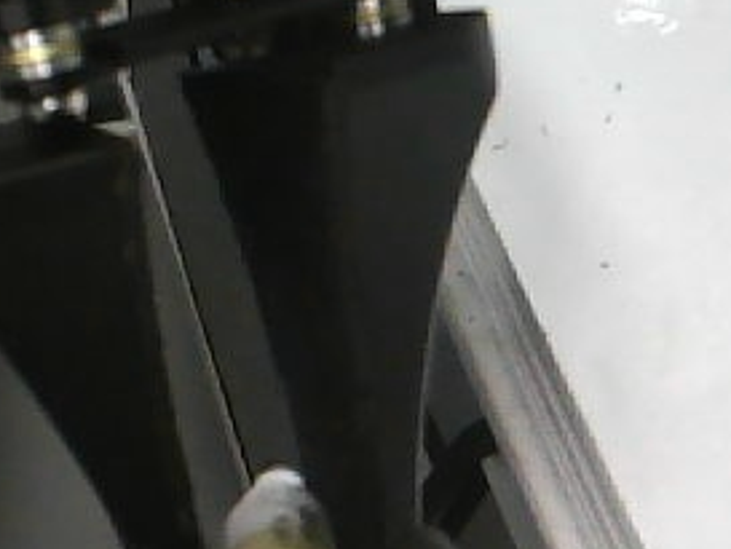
Work out how far point x=569, y=461 is from the camera's viewpoint.
[1] 11.5 in
[2] 5.6 in

1

Give me the depth of point x=619, y=496.
[1] 19.1 in
[2] 11.2 in

2

Let me know the depth of point x=255, y=496.
[1] 5.1 in
[2] 2.8 in

1

What depth does the camera see point x=641, y=25 at?
[1] 46.2 in
[2] 6.2 in
[3] 12.1 in
[4] 23.6 in

3

Estimate the distance that separates point x=619, y=496 and point x=255, y=496.
[1] 23.7 in
[2] 3.5 in
[3] 6.7 in
[4] 12.6 in

3

Need depth of point x=534, y=263 from the camera.
[1] 12.2 in
[2] 26.1 in
[3] 5.7 in
[4] 2.6 in

1

From the viewpoint of this shot, is point x=536, y=306 under 6.6 in away?
[1] Yes
[2] No

2

